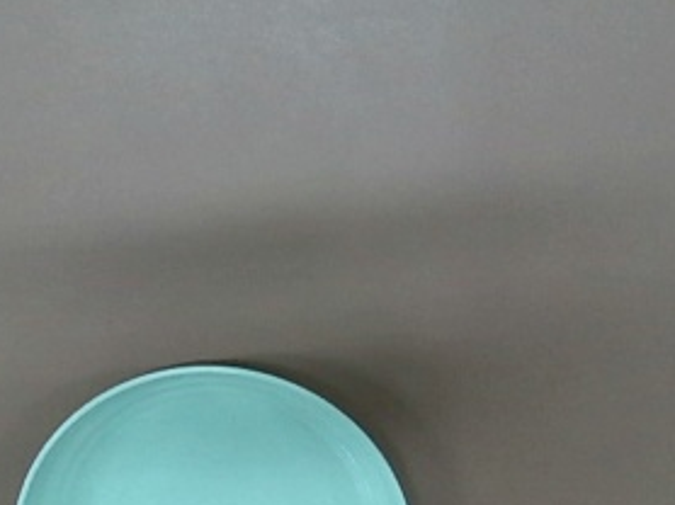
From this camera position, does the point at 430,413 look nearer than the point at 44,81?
No

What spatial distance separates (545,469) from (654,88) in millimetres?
193

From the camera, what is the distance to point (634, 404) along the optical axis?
0.473 m

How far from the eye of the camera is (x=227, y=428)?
461 mm

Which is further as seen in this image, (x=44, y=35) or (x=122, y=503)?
(x=122, y=503)

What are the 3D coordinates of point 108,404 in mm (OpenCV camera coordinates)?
(-109, 72, 440)

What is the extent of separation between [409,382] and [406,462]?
42 millimetres

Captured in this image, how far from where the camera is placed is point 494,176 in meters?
0.450

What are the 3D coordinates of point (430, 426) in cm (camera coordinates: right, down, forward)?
(4.6, 8.6, 47.1)

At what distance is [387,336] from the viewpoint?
0.461m

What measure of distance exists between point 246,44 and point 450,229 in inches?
5.09

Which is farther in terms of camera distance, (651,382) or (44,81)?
(651,382)

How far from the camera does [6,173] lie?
439 millimetres

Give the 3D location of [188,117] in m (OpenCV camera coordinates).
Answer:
(-0.070, -0.063, 0.439)

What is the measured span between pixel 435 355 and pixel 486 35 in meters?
0.154

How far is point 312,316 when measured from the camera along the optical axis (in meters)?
0.458

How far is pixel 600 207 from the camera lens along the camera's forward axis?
1.491 ft

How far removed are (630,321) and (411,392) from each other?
11.1 cm

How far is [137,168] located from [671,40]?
25.5 centimetres

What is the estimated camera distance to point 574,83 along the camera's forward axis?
1.454 feet

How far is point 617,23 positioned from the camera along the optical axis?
17.28 inches
